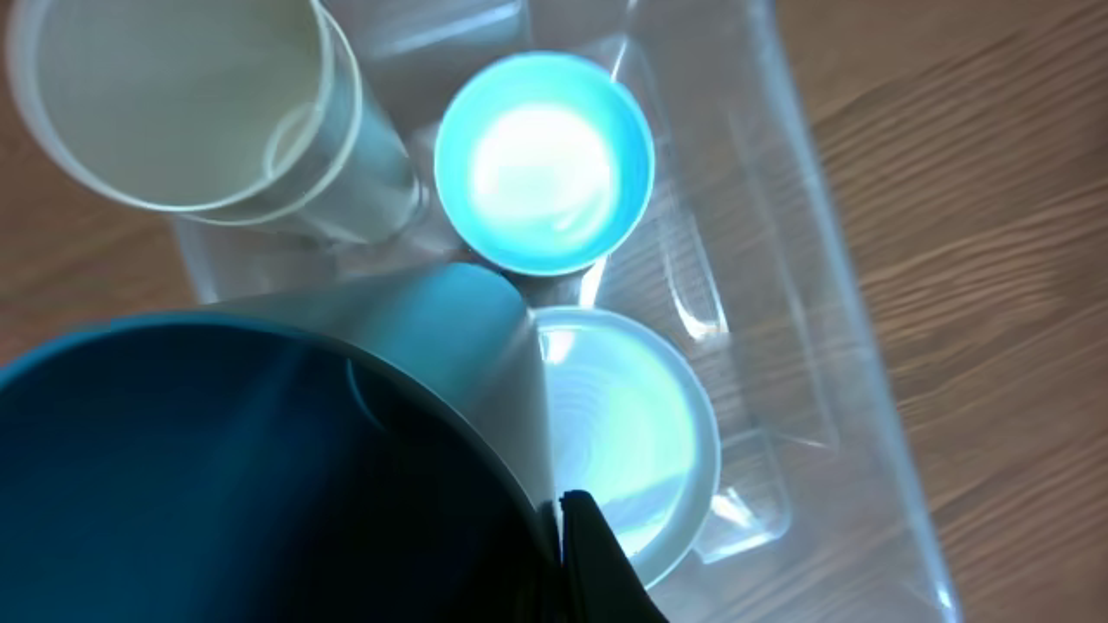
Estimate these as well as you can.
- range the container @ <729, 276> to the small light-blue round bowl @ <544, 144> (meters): 0.15
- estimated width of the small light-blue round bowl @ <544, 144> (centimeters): 12
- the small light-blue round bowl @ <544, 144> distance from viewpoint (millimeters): 337
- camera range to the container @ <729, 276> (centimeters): 38
